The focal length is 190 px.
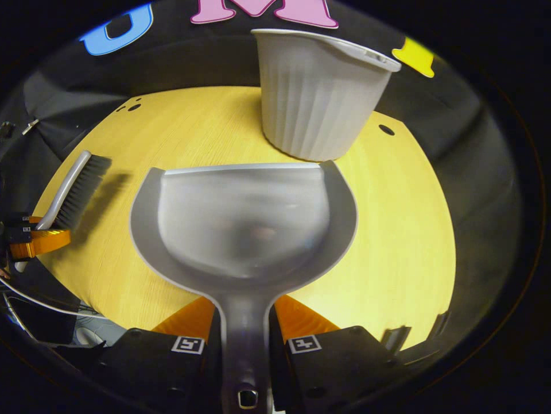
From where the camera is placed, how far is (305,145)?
24.4 cm

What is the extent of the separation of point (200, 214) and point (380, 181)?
0.907 ft

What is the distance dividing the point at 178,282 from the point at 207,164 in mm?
193

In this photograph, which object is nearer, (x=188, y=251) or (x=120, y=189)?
(x=188, y=251)

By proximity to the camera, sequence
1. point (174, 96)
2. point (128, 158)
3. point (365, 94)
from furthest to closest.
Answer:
point (174, 96) > point (128, 158) > point (365, 94)

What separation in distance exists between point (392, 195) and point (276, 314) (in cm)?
26.8

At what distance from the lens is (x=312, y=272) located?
0.139 metres

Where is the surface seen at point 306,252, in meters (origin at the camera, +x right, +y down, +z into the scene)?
(0.031, 0.049, 0.171)

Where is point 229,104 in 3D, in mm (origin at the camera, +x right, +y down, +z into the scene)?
(-90, -261, 344)

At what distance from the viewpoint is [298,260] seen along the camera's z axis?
16.6 cm

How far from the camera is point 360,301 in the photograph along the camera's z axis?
0.566 ft

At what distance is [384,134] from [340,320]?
0.440 meters

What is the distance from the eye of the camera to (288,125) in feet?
0.738

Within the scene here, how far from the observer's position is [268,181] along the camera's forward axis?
195 mm

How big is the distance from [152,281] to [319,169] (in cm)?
23.9

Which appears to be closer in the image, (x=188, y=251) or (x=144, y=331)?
(x=144, y=331)

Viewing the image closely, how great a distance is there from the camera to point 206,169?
0.185m

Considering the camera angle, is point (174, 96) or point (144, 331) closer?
point (144, 331)

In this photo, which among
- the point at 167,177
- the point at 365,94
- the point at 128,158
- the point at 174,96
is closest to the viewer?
the point at 365,94

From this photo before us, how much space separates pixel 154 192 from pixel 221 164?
113 millimetres

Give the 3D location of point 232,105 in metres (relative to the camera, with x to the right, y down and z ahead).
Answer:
(-0.083, -0.257, 0.344)

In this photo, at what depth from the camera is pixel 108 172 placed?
0.729 feet

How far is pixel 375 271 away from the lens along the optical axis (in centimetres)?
19.3
